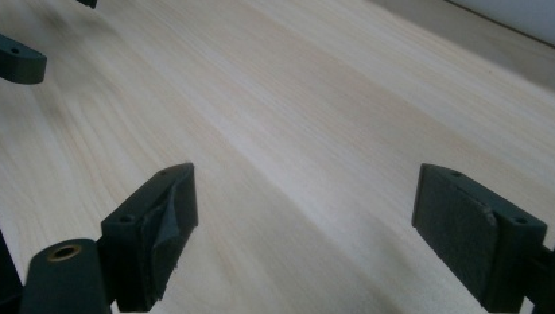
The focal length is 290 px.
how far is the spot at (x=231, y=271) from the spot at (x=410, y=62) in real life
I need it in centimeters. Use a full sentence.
The direct distance between the spot at (x=410, y=62) and the spot at (x=231, y=271) works out to 14.6 cm.
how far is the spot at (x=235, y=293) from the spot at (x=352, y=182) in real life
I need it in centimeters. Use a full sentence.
The direct distance between the spot at (x=352, y=182) and the spot at (x=235, y=293) works out to 7.0 cm.
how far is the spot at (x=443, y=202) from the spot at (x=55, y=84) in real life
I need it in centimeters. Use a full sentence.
The direct distance between the spot at (x=55, y=84) and the spot at (x=443, y=202) works out to 22.6 cm.
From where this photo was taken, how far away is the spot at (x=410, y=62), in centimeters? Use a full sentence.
The spot at (x=410, y=62) is at a depth of 16.6 cm.
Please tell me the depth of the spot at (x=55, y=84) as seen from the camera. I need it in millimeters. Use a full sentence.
From the lens, the spot at (x=55, y=84) is about 189 mm away.
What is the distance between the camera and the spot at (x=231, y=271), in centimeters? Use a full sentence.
Relative to the camera, the spot at (x=231, y=271) sits at a depth of 12.2 cm.
